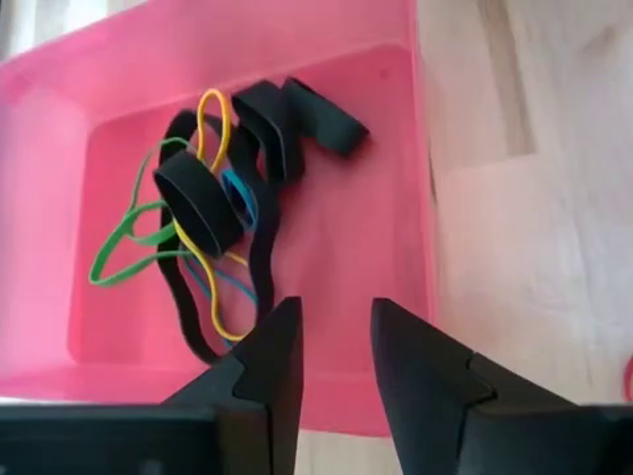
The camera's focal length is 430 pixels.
Give the depth of pixel (468, 107) relative to the camera. Measure in mm.
about 200 millimetres
please estimate depth for pixel (524, 226)
Measure in mm.
about 182 millimetres
Would pixel (280, 426) be farther from the viewpoint than pixel (546, 93)? Yes or no?
no
From this vantage point, how far off is pixel (5, 304)? Measure in mm.
about 239 millimetres
How far does the camera sit from pixel (417, 409)? Measure in mm.
about 76 millimetres
distance from camera to pixel (286, 93)? Measure in mm.
about 216 millimetres
How far from pixel (280, 426) is pixel (5, 304)? Measure in mm.
about 246 millimetres
